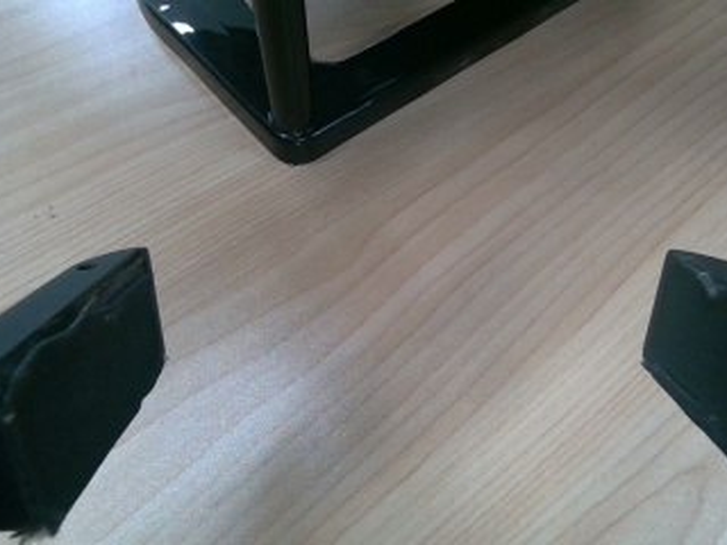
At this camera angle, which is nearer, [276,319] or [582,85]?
[276,319]

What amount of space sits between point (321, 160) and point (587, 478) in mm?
148

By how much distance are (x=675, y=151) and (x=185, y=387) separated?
0.217m

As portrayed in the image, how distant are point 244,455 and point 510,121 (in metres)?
0.170

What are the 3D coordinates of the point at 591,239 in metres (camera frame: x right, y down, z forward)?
(0.087, -0.013, 0.187)

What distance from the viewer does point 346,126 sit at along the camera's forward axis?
20.0cm

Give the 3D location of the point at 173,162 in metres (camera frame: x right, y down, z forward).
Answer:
(-0.076, -0.044, 0.200)

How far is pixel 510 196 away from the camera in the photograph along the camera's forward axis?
0.196 meters

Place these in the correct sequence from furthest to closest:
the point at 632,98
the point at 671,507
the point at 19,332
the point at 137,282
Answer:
the point at 632,98 → the point at 671,507 → the point at 137,282 → the point at 19,332

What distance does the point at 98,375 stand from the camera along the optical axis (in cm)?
7.3

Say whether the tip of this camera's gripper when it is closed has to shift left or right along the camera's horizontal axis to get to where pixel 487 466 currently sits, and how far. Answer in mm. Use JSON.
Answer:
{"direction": "right", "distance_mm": 25}

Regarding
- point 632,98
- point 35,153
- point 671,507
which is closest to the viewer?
point 671,507

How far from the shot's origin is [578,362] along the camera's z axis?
164 mm

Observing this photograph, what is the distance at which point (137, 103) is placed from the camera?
21.4 cm

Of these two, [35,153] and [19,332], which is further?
[35,153]

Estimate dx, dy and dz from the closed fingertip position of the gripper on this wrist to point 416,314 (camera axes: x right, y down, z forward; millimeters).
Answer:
(7, 13, 60)

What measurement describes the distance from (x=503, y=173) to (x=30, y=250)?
0.596 feet

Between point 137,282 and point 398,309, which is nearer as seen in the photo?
point 137,282

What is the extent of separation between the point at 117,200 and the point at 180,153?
0.031 metres

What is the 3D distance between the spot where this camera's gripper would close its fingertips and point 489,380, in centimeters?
6.6

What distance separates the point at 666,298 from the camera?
0.085m

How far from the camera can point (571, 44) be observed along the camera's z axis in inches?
9.46

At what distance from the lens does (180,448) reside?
0.149m

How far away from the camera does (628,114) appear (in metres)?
0.219

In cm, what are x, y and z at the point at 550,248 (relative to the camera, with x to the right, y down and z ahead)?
(7.1, -0.9, 18.5)

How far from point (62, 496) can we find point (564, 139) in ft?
0.693

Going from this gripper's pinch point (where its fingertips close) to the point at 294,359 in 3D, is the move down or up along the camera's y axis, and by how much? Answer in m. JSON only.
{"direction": "down", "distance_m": 0.027}
